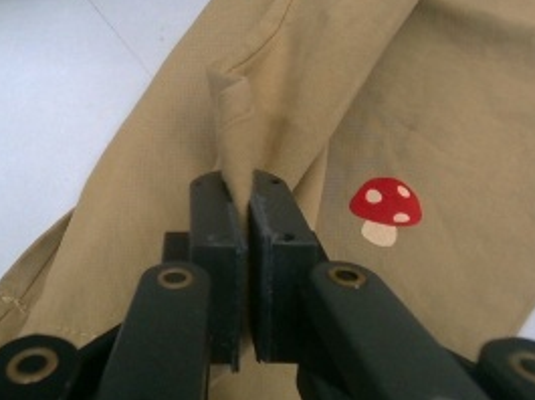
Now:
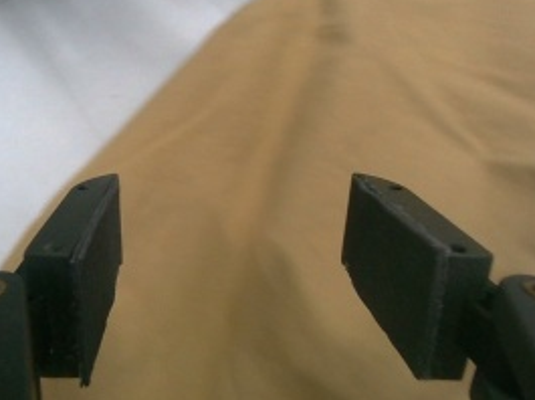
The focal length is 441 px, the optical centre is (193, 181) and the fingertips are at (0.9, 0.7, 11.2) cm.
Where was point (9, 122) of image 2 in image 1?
[66, 67]
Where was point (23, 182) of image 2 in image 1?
[83, 118]
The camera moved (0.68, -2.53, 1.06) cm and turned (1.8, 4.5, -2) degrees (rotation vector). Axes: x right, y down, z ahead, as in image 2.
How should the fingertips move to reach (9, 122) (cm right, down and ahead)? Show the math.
In image 1: (66, 67)
Lens distortion: small
With the camera's turn undone = (66, 67) rotated by (-1.8, -4.5, 2) degrees = (33, 74)
Parallax in y = 74 - 122 = -48 px
Pixels from centre = 74 - 181 = -107 px
Depth = (focal length * move down - pixels from centre * move ahead) / parallax = (441 * (-2.53) - (-107) * 1.06) / (-48) = (-1115.73 - (-113.42)) / (-48) = -1002.31 / (-48) = 20.9 cm
Right of the camera = (x - centre x) * depth / focal length = (9 - 193) * 20.9 / 441 = -8.7 cm
Down from the camera = (y - centre y) * depth / focal length = (122 - 181) * 20.9 / 441 = -2.8 cm
From the fingertips = (right, down, depth) - fingertips = (-8.7, -2.8, 20.9) - (0.9, 0.7, 11.2) = (-9.6, -3.5, 9.7) cm
Is that point where the fingertips would close? no
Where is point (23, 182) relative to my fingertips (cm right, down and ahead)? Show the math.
In image 1: (83, 118)
Lens distortion: small
With the camera's turn undone = (83, 118) rotated by (-1.8, -4.5, 2) degrees = (48, 126)
Parallax in y = 126 - 182 = -56 px
Pixels from centre = 126 - 181 = -55 px
Depth = (focal length * move down - pixels from centre * move ahead) / parallax = (441 * (-2.53) - (-55) * 1.06) / (-56) = (-1115.73 - (-58.3)) / (-56) = -1057.43 / (-56) = 18.9 cm
Right of the camera = (x - centre x) * depth / focal length = (23 - 193) * 18.9 / 441 = -7.3 cm
Down from the camera = (y - centre y) * depth / focal length = (182 - 181) * 18.9 / 441 = 0.0 cm
From the fingertips = (right, down, depth) - fingertips = (-7.3, 0.0, 18.9) - (0.9, 0.7, 11.2) = (-8.2, -0.7, 7.7) cm
Is that point where the fingertips would close? no
